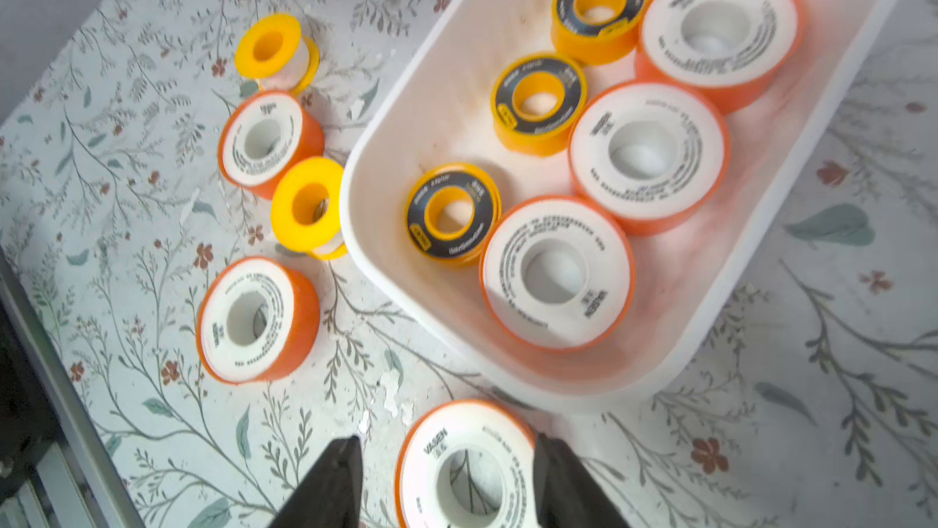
In the photo, the yellow spool seen at (307, 193) is found to the left of the gripper.
With respect to the fingers, the orange spool seen at (272, 134) is located on the left.
According to the wrist camera, the orange spool seen at (272, 134) sits relative to the claw's center line at 23 mm up.
Along the tool axis, the orange spool seen at (272, 134) sits beyond the tool tip by 223 mm.
The range from the camera to the yellow spool seen at (307, 193) is 256 mm.
